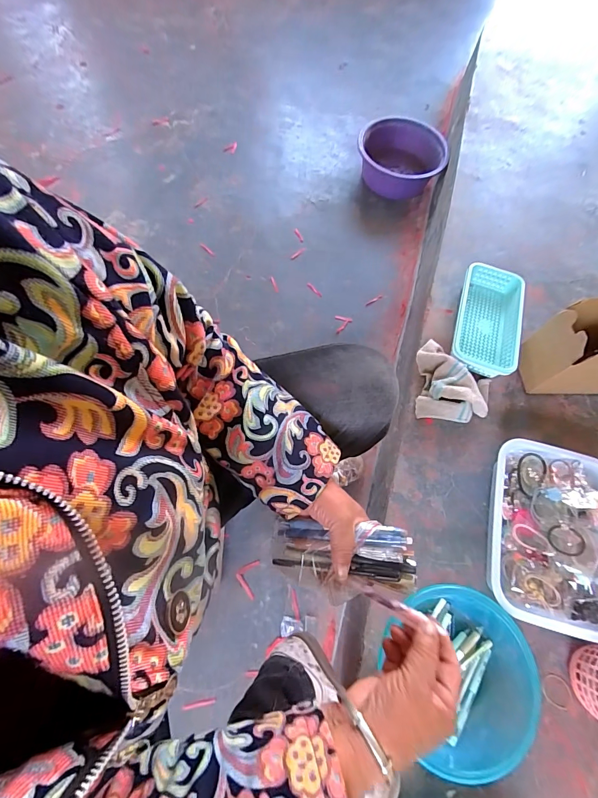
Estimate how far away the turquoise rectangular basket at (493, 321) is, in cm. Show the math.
Endpoints: (498, 268), (480, 377)
Real size ≈ 24.1 cm
Apparent size = √((498 - 480)² + (377 - 268)²) = 110 px
Focal length ≈ 350 px
Depth = focal length · real size / apparent size = 350 · 24.1 / 110 = 76.7 cm
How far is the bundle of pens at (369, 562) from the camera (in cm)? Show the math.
Endpoints: (274, 537), (416, 562)
Real size ≈ 15.8 cm
Apparent size = √((416 - 274)² + (562 - 537)²) = 144 px
Depth = focal length · real size / apparent size = 350 · 15.8 / 144 = 38.4 cm
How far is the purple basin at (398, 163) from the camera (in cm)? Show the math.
Endpoints: (358, 151), (448, 151)
Real size ≈ 28.7 cm
Apparent size = 448 - 358 = 90 px
Depth = focal length · real size / apparent size = 350 · 28.7 / 90 = 111.6 cm
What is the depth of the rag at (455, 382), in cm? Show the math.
Endpoints: (431, 339), (432, 419)
Real size ≈ 16.2 cm
Apparent size = √((432 - 431)² + (419 - 339)²) = 80 px
Depth = focal length · real size / apparent size = 350 · 16.2 / 80 = 70.9 cm
